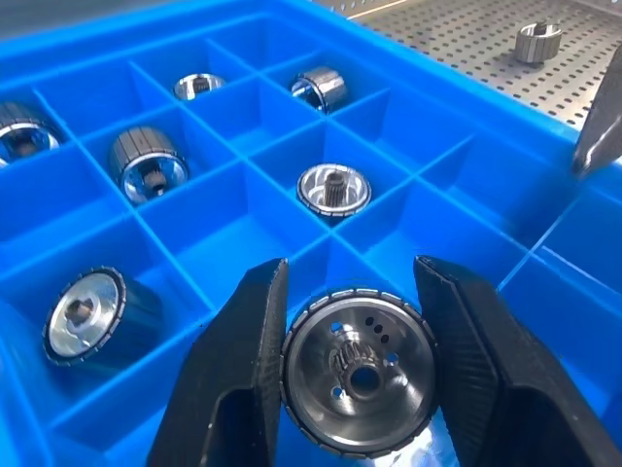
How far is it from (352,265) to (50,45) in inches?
7.14

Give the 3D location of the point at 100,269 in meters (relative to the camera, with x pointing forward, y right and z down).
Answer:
(0.139, -0.077, 0.012)

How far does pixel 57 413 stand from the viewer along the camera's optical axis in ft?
0.356

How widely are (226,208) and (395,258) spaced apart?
0.084m

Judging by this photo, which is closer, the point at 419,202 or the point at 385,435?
the point at 385,435

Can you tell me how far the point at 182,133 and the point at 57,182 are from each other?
0.064 metres

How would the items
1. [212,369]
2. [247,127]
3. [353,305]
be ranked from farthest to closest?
[247,127] → [353,305] → [212,369]

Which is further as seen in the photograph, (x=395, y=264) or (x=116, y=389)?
(x=395, y=264)

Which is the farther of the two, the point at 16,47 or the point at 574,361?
the point at 16,47

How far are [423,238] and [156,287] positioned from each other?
0.123m

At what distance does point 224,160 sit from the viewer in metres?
0.186

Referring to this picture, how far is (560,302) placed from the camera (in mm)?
146

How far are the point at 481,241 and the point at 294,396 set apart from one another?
4.43 inches

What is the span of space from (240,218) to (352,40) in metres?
0.128

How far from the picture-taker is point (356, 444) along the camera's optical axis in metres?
0.078

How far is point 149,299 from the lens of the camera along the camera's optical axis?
139 mm

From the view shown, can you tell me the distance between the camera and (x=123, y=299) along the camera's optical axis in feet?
0.418

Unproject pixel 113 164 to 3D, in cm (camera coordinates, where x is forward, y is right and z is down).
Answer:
(17.7, -9.3, -3.4)

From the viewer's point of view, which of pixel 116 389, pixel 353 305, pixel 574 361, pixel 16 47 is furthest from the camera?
pixel 16 47

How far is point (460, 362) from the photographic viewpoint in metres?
0.070

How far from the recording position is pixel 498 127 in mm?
184

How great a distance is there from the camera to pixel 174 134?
7.96 inches

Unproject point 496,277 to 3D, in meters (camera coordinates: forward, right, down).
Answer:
(0.161, 0.078, 0.018)
